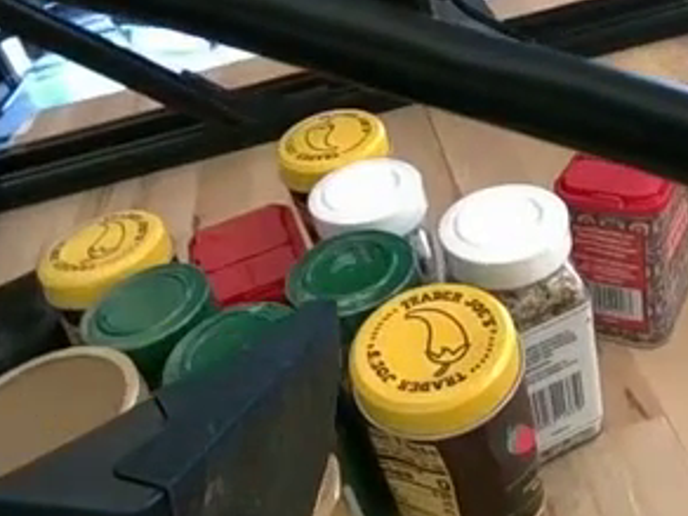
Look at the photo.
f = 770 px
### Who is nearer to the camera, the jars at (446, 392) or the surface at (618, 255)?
The jars at (446, 392)

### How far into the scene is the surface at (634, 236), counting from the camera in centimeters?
29.2 cm

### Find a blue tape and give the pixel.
No blue tape in this image

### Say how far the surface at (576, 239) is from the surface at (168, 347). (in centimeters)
16.3 cm

